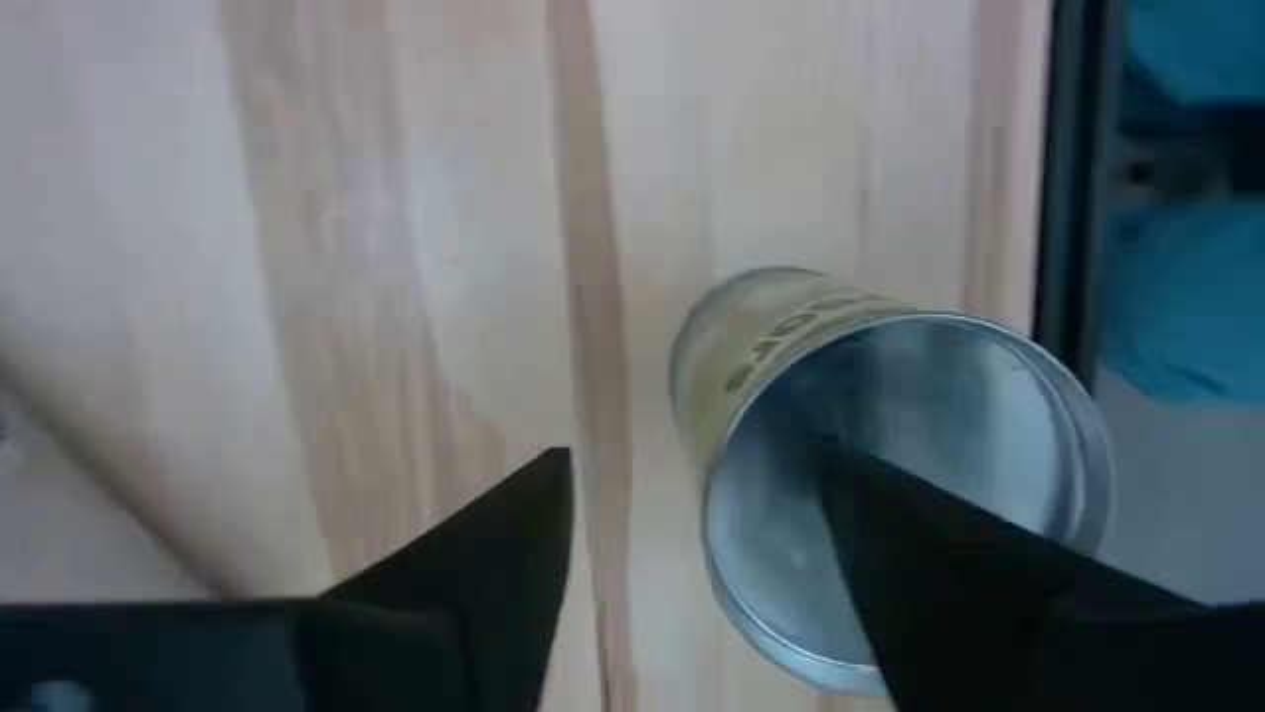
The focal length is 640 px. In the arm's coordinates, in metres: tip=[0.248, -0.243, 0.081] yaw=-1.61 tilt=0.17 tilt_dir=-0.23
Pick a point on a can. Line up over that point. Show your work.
Can: at (811, 358)
Going straight down, the gripper lands at: (697, 474)
Offset right in the picture ≈ 0.020 m
Offset up in the picture ≈ 0.019 m
Picture right, in the arm's axes = (cos(yaw), sin(yaw)) = (cos(-1.61), sin(-1.61)) = (-0.039, -0.999)
Picture up, in the arm's axes = (-sin(yaw), cos(yaw)) = (0.999, -0.039)
Move = offset right × picture right + offset up × picture up = 0.020 × (-0.039, -0.999) + 0.019 × (0.999, -0.039) = (0.018, -0.021) m
Goal = tip + move = (0.248, -0.243) + (0.018, -0.021) = (0.266, -0.264) m
Length of the move = √(0.018² + (-0.021)²) = 0.028 m
Lined up to begin with (within 0.02 m)? 0.028 ≥ 0.02, so no
